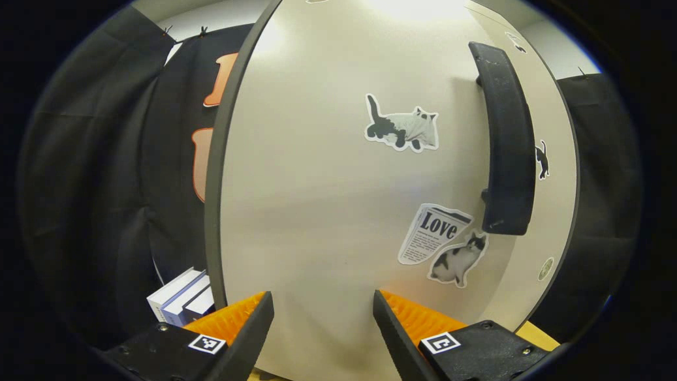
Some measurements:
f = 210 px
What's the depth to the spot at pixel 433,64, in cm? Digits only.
15.9

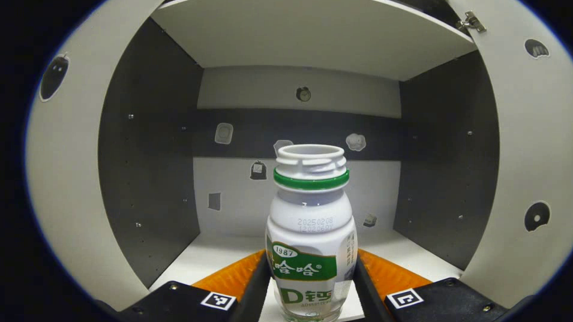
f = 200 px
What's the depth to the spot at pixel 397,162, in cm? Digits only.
40.3

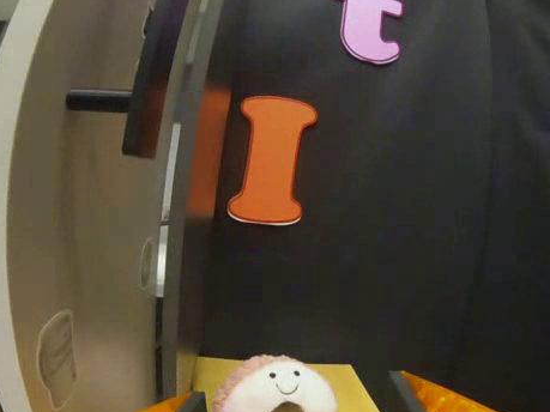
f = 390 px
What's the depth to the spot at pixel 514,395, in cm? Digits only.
70.8

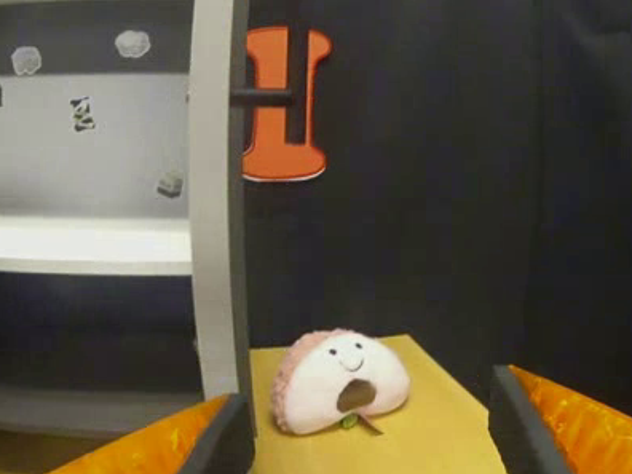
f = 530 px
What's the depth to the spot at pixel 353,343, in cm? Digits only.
75.1

